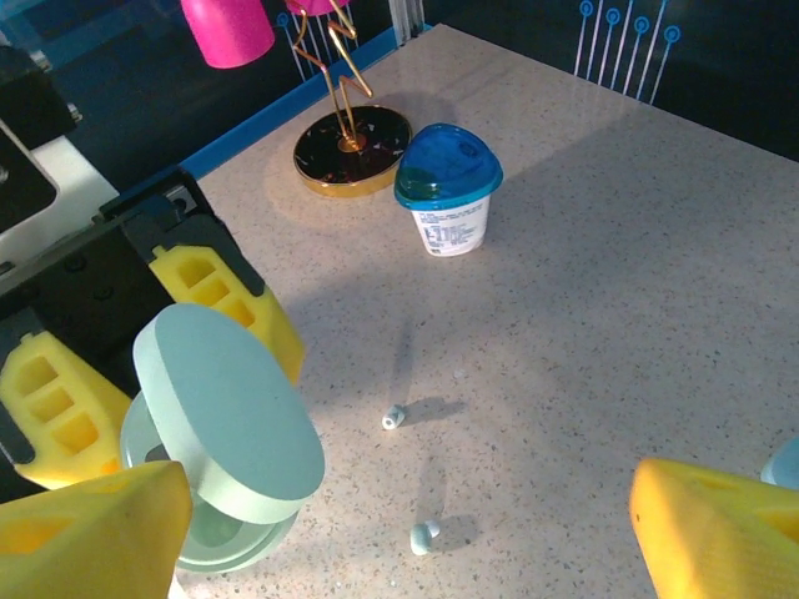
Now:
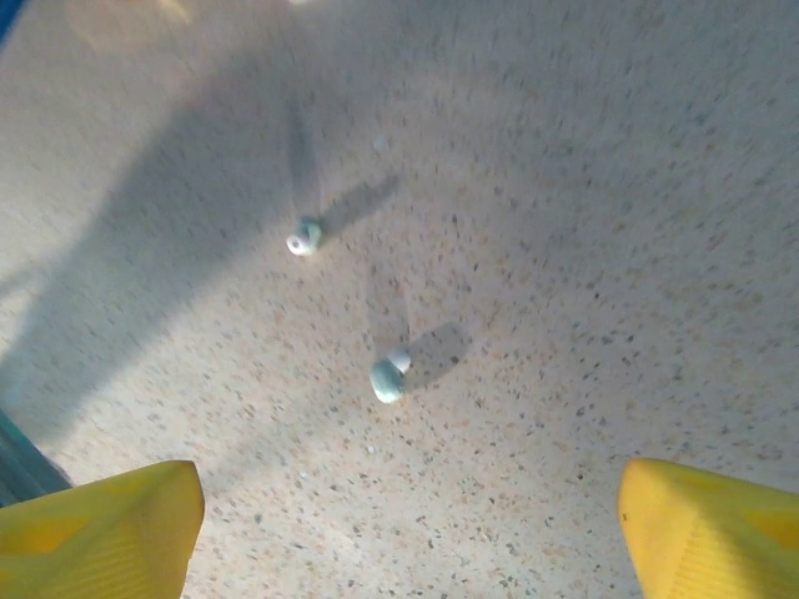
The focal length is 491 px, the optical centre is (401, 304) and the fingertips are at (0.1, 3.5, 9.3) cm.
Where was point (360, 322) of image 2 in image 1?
[411, 490]
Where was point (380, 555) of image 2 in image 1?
out of view
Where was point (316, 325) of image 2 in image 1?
[380, 479]
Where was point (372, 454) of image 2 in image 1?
[392, 587]
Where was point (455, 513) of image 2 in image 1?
out of view
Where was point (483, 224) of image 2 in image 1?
[510, 458]
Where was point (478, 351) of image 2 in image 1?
[484, 541]
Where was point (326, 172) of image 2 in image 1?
[418, 378]
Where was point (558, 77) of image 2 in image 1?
[581, 385]
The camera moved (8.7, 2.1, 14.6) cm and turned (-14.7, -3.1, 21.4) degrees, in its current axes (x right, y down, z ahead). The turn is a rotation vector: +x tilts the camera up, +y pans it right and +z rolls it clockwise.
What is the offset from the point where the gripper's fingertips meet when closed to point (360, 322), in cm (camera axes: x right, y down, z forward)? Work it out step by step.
Same point in image 1: (411, 490)
Lens distortion: small
With the camera's turn undone = (411, 490) rotated by (14.7, 3.1, -21.4) degrees = (477, 339)
Shift in x = 477 - 360 = 117 px
Pixels from centre = 477 - 401 = 76 px
Depth = (focal length × move right - pixels from centre × move ahead) / shift = (491 × 8.7 - 76 × 14.6) / 117 = (4271.7 - 1109.6) / 117 = 3162.1 / 117 = 27.0 cm
Right of the camera = (x - centre x) × depth / focal length = (360 - 401) × 27.0 / 491 = -2.3 cm
Down from the camera = (y - centre y) × depth / focal length = (322 - 304) × 27.0 / 491 = 1.0 cm
Offset = (right, down, depth) - fingertips = (-2.3, 1.0, 27.0) - (0.1, 3.5, 9.3) = (-2.4, -2.5, 17.7) cm
Between the fingers? no
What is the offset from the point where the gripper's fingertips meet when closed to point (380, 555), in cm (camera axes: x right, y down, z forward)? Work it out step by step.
Same point in image 1: out of view, so can't triangulate
Depth ≈ 23.5 cm
Right of the camera ≈ -1.0 cm
Down from the camera ≈ 12.2 cm
Offset = (right, down, depth) - fingertips = (-1.0, 12.2, 23.5) - (0.1, 3.5, 9.3) = (-1.1, 8.7, 14.2) cm
Between the fingers? no
